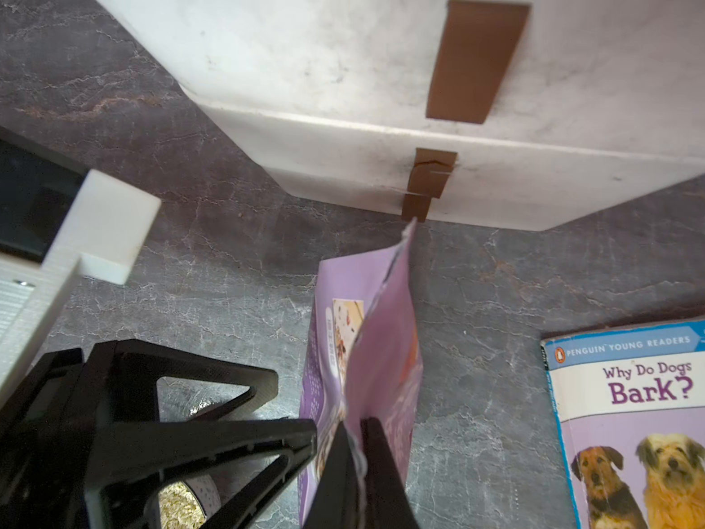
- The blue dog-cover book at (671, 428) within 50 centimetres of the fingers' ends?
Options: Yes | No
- Yes
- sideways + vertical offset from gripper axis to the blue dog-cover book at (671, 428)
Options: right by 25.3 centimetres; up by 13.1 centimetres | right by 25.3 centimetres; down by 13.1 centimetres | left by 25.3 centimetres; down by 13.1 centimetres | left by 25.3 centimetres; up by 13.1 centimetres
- right by 25.3 centimetres; down by 13.1 centimetres
